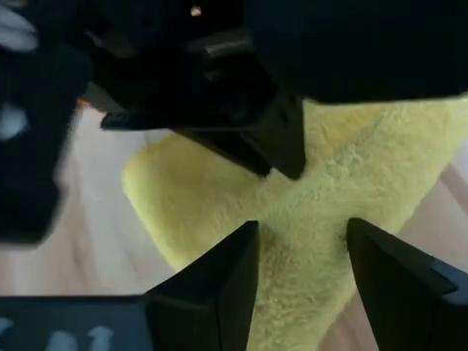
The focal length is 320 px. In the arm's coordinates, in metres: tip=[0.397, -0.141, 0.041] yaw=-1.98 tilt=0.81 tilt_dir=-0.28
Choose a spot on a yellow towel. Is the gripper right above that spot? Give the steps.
Yellow towel: at (381, 145)
Going straight down, the gripper lands at: (302, 233)
Gap right in the picture ~ 0.030 m
Gap up in the picture ~ 0.028 m
Picture right, in the arm's axes = (cos(yaw), sin(yaw)) = (cos(-1.98), sin(-1.98)) = (-0.398, -0.917)
Picture up, in the arm's axes = (-sin(yaw), cos(yaw)) = (0.917, -0.398)
Move = gap right * picture right + gap up * picture up = 0.030 * (-0.398, -0.917) + 0.028 * (0.917, -0.398) = (0.014, -0.039) m
New position = tip + move = (0.397, -0.141) + (0.014, -0.039) = (0.411, -0.180) m
Length of the move = sqrt(0.014**2 + (-0.039)**2) = 0.041 m
Lined up (within 0.02 m)? 0.041 >= 0.02, so no
